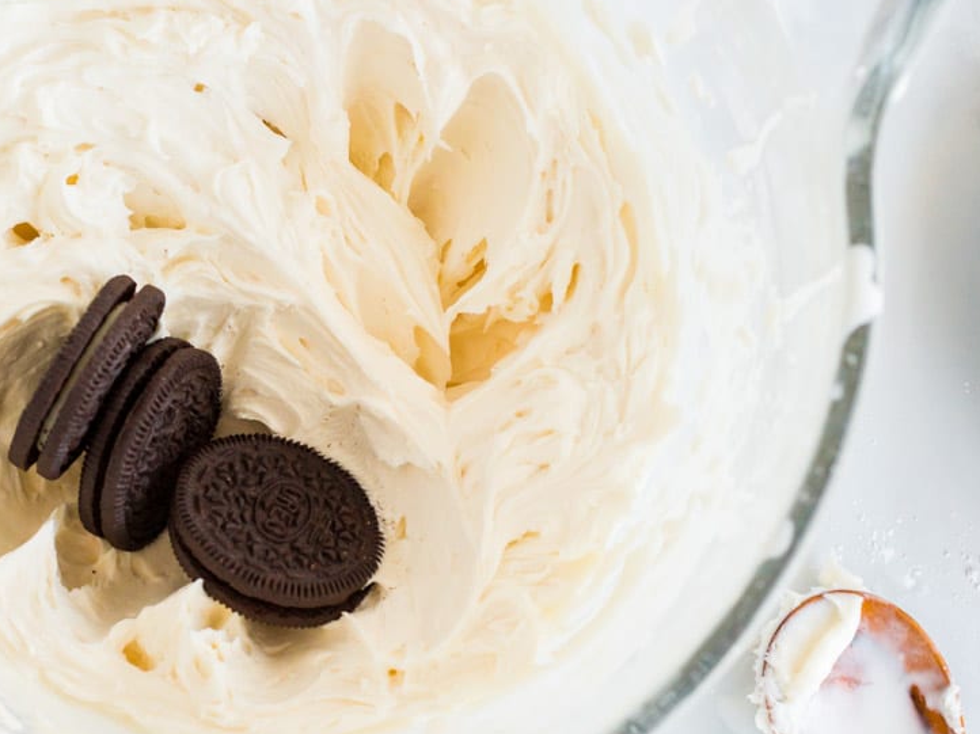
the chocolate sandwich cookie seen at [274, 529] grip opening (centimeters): 4.5
